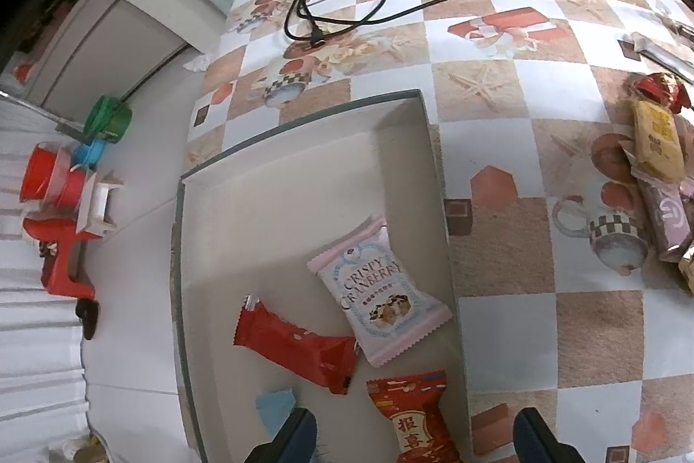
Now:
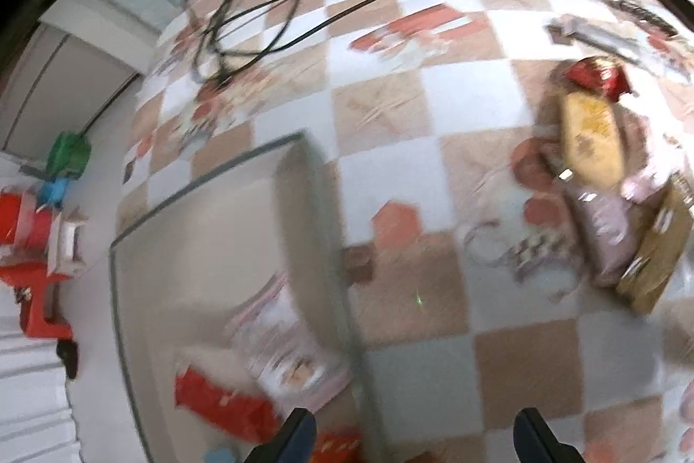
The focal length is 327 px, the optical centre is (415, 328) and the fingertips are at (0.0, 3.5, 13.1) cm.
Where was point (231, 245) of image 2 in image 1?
[322, 188]
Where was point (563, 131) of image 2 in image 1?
[636, 130]
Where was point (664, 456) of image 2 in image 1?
out of view
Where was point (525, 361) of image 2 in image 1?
[597, 325]
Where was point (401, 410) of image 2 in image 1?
[486, 358]
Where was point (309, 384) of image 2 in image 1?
[399, 324]
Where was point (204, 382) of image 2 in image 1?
[275, 317]
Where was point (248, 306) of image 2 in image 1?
[339, 244]
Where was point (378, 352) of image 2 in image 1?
[471, 300]
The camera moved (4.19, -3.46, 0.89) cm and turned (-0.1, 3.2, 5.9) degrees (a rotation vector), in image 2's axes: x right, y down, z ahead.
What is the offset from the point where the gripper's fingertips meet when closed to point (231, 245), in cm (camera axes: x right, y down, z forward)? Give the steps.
In image 1: (322, 188)
Lens distortion: too large to triangulate
Depth ≈ 20.0 cm
Right of the camera ≈ -13.0 cm
Down from the camera ≈ -5.9 cm
From the fingertips = (right, down, depth) − fingertips = (-13.0, -5.9, 20.0) − (0.0, 3.5, 13.1) = (-13.0, -9.4, 6.9) cm
Is that point where the fingertips would close? no
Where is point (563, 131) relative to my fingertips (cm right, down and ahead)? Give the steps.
In image 1: (636, 130)
Lens distortion: too large to triangulate
Depth ≈ 15.6 cm
Right of the camera ≈ 8.9 cm
Down from the camera ≈ -11.9 cm
From the fingertips = (right, down, depth) − fingertips = (8.9, -11.9, 15.6) − (0.0, 3.5, 13.1) = (8.9, -15.4, 2.5) cm
Is that point where the fingertips would close? no
